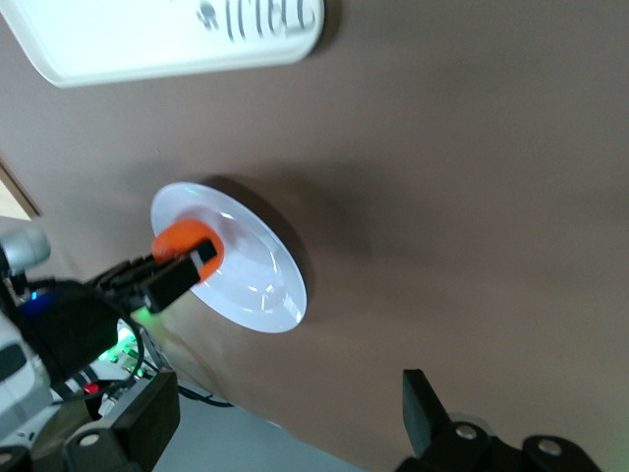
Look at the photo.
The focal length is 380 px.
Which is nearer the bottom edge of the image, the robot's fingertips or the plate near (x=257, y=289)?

the robot's fingertips

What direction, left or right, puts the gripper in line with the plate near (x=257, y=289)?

left

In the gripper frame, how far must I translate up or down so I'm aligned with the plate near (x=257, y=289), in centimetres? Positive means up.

-4.2

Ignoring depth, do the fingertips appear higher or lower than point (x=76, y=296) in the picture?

lower

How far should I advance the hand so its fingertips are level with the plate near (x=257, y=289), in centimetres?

31.2

